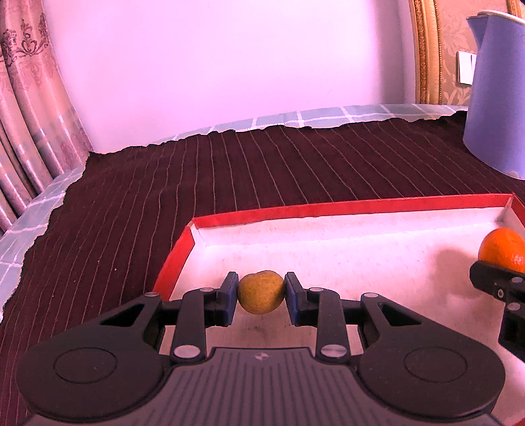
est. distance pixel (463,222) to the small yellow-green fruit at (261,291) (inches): 8
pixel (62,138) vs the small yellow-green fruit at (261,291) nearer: small yellow-green fruit at (261,291)
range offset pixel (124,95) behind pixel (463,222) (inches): 21
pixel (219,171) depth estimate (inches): 13
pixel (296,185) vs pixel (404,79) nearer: pixel (296,185)
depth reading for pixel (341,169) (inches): 11
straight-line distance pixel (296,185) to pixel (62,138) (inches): 41
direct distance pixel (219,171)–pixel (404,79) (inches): 24
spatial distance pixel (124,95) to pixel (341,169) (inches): 31
